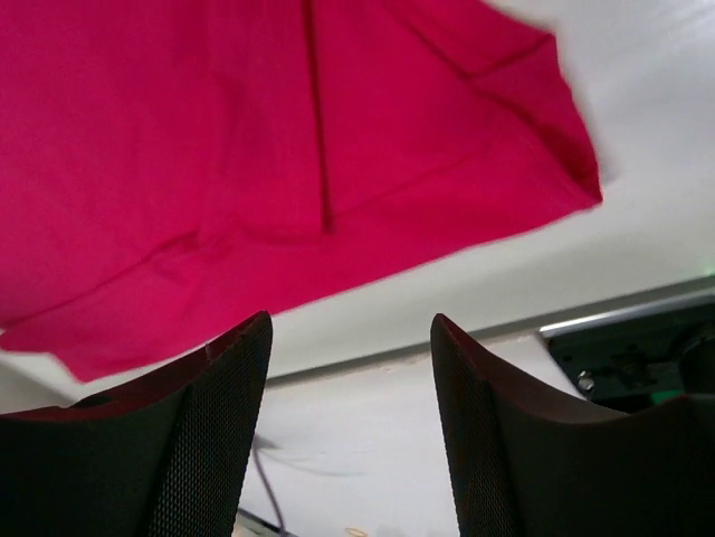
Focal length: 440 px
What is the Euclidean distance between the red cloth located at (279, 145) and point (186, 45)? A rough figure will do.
Around 0.06m.

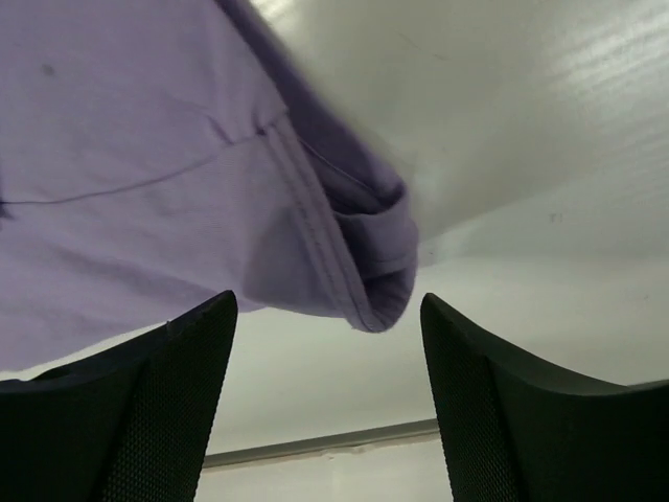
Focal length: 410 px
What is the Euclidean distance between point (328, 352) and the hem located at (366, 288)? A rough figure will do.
Around 0.07m.

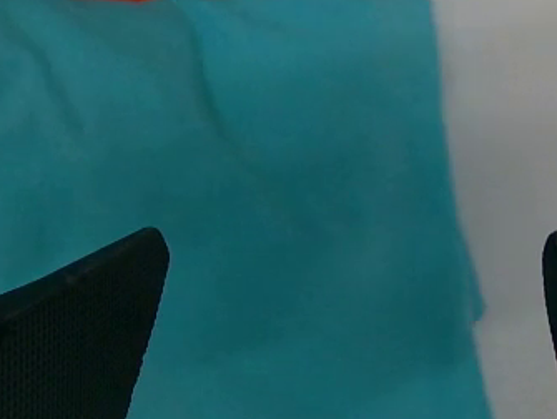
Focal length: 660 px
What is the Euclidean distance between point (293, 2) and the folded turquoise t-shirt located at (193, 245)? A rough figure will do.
Around 0.10m.

